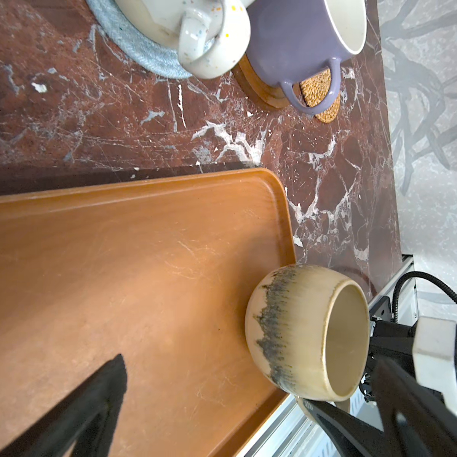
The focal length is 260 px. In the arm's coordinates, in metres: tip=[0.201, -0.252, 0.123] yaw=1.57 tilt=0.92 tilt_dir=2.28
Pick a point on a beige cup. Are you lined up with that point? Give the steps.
Beige cup: at (307, 316)
Going straight down, the gripper lands at: (128, 319)
Offset right in the picture: about 0.094 m
Offset up in the picture: about -0.001 m
Picture right, in the arm's axes = (cos(yaw), sin(yaw)) = (cos(1.57), sin(1.57)) = (0.001, 1.000)
Picture up, in the arm's axes = (-sin(yaw), cos(yaw)) = (-1.000, 0.001)
Move = offset right * picture right + offset up * picture up = 0.094 * (0.001, 1.000) + (-0.001) * (-1.000, 0.001) = (0.001, 0.094) m
Goal = tip + move = (0.201, -0.252) + (0.001, 0.094) = (0.202, -0.158) m
Distance to move = sqrt(0.001^2 + 0.094^2) = 0.094 m
Lined up (within 0.02 m)? 0.094 >= 0.02, so no
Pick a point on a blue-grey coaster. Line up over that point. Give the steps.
Blue-grey coaster: at (152, 56)
Going straight down, the gripper lands at: (128, 319)
Offset right in the picture: about 0.009 m
Offset up in the picture: about 0.175 m
Picture right, in the arm's axes = (cos(yaw), sin(yaw)) = (cos(1.57), sin(1.57)) = (0.001, 1.000)
Picture up, in the arm's axes = (-sin(yaw), cos(yaw)) = (-1.000, 0.001)
Move = offset right * picture right + offset up * picture up = 0.009 * (0.001, 1.000) + 0.175 * (-1.000, 0.001) = (-0.175, 0.009) m
Goal = tip + move = (0.201, -0.252) + (-0.175, 0.009) = (0.026, -0.243) m
Distance to move = sqrt((-0.175)^2 + 0.009^2) = 0.175 m
Lined up to begin with (within 0.02 m)? 0.175 >= 0.02, so no
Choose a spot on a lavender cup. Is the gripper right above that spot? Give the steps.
Lavender cup: at (307, 35)
Going straight down, the gripper lands at: (128, 319)
Offset right in the picture: about 0.106 m
Offset up in the picture: about 0.206 m
Picture right, in the arm's axes = (cos(yaw), sin(yaw)) = (cos(1.57), sin(1.57)) = (0.001, 1.000)
Picture up, in the arm's axes = (-sin(yaw), cos(yaw)) = (-1.000, 0.001)
Move = offset right * picture right + offset up * picture up = 0.106 * (0.001, 1.000) + 0.206 * (-1.000, 0.001) = (-0.206, 0.106) m
Goal = tip + move = (0.201, -0.252) + (-0.206, 0.106) = (-0.005, -0.146) m
Distance to move = sqrt((-0.206)^2 + 0.106^2) = 0.232 m
Lined up (within 0.02 m)? 0.232 >= 0.02, so no
